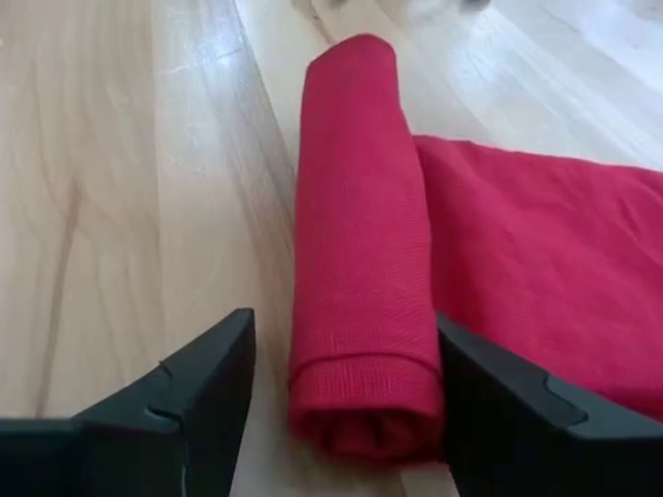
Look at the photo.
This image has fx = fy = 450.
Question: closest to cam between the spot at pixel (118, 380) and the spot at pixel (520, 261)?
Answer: Of the spot at pixel (118, 380) and the spot at pixel (520, 261), nearest the camera position is the spot at pixel (118, 380).

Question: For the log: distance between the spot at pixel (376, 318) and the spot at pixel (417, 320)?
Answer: distance from the spot at pixel (376, 318) to the spot at pixel (417, 320) is roughly 0.9 centimeters

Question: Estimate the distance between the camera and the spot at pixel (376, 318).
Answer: The picture puts the spot at pixel (376, 318) at a depth of 8.6 centimeters.

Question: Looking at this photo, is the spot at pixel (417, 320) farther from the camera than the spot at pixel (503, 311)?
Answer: No

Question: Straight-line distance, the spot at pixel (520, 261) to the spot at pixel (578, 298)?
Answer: From the spot at pixel (520, 261) to the spot at pixel (578, 298) it is 1.8 centimeters.

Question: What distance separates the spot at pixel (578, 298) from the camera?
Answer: The depth at the spot at pixel (578, 298) is 12.6 centimeters.

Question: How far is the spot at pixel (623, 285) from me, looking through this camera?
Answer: Along the camera's viewing axis, the spot at pixel (623, 285) is 13.2 centimeters out.

